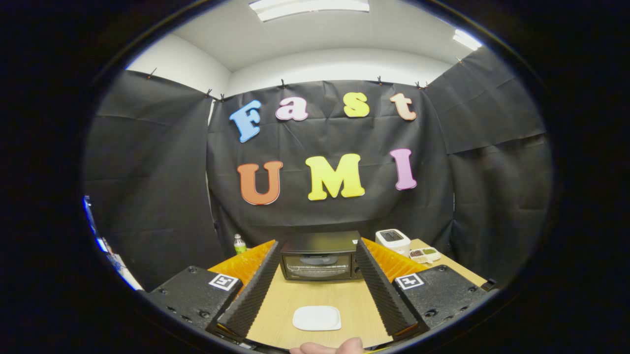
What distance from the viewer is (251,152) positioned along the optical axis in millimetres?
1005

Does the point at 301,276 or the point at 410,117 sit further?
the point at 410,117

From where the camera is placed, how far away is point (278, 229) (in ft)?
3.00

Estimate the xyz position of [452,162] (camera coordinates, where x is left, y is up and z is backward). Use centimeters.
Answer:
(-102.8, 14.6, -88.6)

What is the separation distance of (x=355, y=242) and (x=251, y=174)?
2.551 feet

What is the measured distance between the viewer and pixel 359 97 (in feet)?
3.44

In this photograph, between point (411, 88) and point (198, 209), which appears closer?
point (198, 209)

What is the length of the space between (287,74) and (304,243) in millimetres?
2008

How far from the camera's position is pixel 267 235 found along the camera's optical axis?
911mm

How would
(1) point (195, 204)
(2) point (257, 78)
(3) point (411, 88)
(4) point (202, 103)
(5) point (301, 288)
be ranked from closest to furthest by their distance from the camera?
(5) point (301, 288)
(1) point (195, 204)
(4) point (202, 103)
(3) point (411, 88)
(2) point (257, 78)

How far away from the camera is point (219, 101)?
3.376 feet

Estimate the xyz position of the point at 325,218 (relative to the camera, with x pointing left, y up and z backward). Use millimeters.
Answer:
(-34, -270, -927)

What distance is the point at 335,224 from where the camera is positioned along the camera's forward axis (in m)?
0.92

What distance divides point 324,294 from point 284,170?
82.2 cm

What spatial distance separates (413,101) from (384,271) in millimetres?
1481

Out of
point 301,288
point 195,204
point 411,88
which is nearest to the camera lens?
point 301,288

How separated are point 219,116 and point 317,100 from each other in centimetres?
81.5

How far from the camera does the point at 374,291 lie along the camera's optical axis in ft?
0.25

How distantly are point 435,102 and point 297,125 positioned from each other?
49.13 inches

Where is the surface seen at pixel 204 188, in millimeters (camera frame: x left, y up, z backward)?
(790, -68, -880)

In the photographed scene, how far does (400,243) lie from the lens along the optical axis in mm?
544

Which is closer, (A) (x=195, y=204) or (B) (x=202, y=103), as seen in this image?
(A) (x=195, y=204)

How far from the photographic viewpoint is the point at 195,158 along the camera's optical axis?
820 mm
